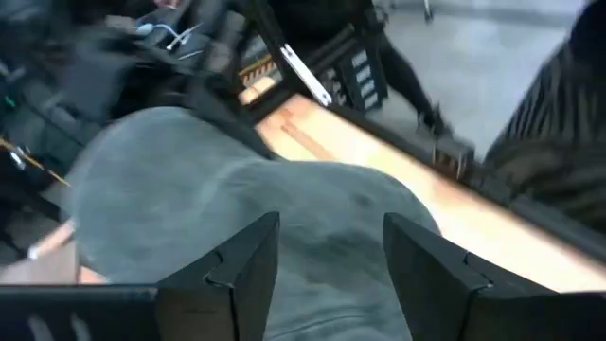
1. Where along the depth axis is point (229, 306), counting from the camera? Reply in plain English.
The camera sees point (229, 306) at a depth of 5.7 centimetres.
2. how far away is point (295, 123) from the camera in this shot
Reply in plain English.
The z-distance from the camera to point (295, 123) is 69.4 centimetres.
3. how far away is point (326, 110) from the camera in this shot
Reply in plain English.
The scene depth at point (326, 110) is 68.4 centimetres.
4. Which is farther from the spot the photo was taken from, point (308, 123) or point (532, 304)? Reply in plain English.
When point (308, 123) and point (532, 304) are compared by camera distance, the farther is point (308, 123).
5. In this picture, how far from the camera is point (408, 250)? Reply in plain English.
The camera sees point (408, 250) at a depth of 8.5 centimetres.
